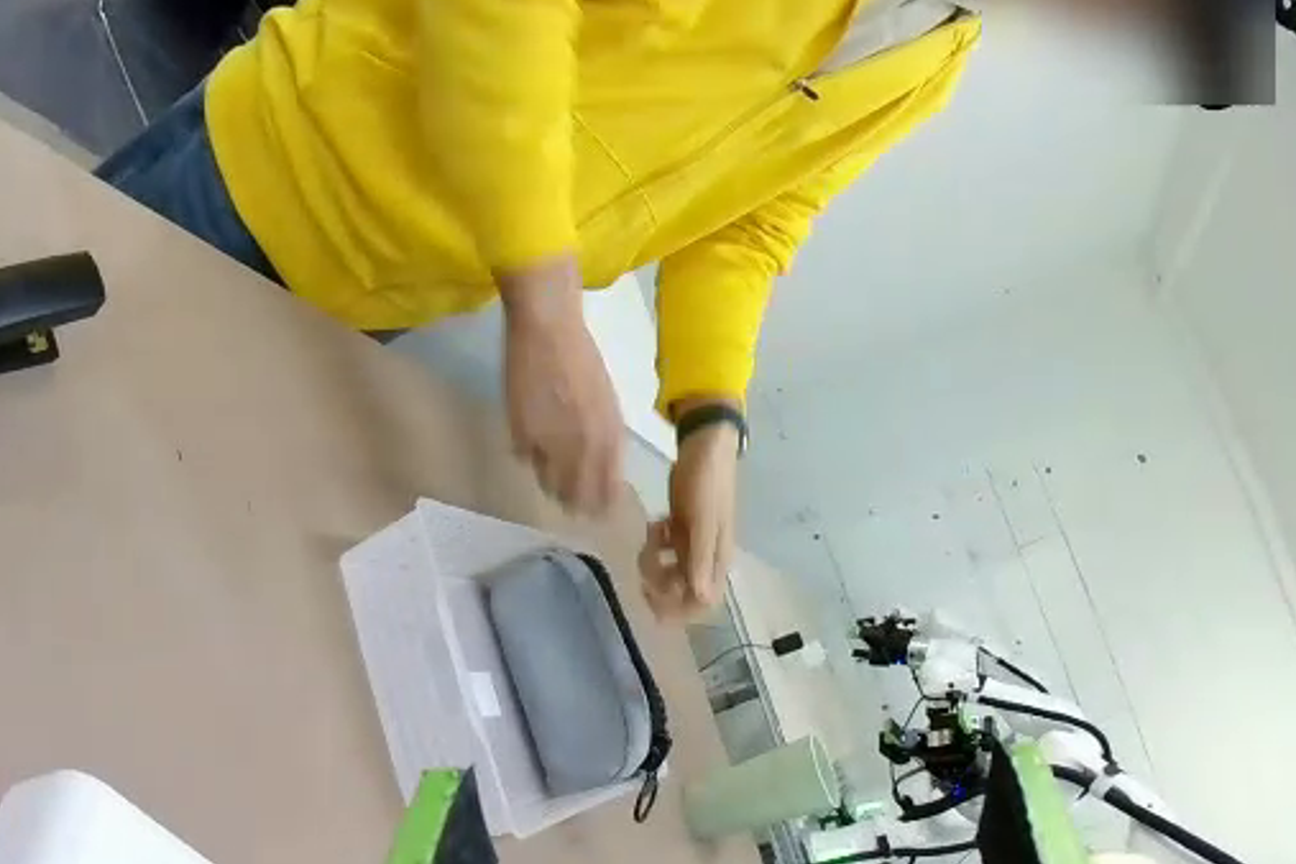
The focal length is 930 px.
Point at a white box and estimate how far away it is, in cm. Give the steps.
Pixel: (440, 683)
Edges: (419, 499), (535, 833)
Size in pixels = √((535 − 419)² + (833 − 499)²) = 354 px
True size ≈ 21.4 cm
Distance from the camera = focal length × true size / size in pixels = 930 × 21.4 / 354 = 56.2 cm
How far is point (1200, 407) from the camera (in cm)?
319.1
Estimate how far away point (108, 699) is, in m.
0.356
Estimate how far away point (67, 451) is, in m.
0.384
